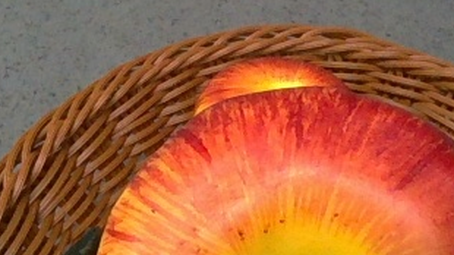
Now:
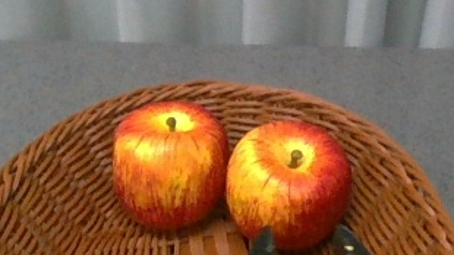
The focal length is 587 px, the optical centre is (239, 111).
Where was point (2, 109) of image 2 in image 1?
out of view
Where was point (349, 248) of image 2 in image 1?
on the gripper
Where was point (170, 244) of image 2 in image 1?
out of view
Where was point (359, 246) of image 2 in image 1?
on the gripper
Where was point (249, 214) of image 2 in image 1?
out of view
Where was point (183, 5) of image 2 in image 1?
out of view
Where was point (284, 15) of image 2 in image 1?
out of view
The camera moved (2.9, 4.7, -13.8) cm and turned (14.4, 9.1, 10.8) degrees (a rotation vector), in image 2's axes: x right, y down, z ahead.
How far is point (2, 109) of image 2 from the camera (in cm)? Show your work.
Same point in image 1: out of view, so can't triangulate
Depth by eye ≈ 51.7 cm
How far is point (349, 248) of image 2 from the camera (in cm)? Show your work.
Same point in image 1: it moves with the camera, so can't triangulate
Depth by eye ≈ 8.9 cm
